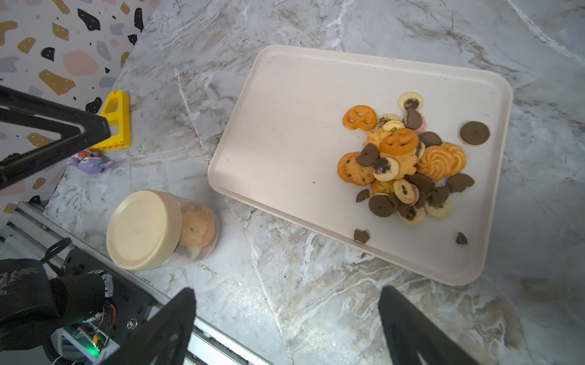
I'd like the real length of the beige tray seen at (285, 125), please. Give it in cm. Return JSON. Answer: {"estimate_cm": 38.4}
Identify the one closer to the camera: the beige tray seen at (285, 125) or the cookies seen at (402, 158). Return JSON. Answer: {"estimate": "cookies"}
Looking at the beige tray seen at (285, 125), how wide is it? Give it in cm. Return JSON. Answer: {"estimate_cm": 27.0}
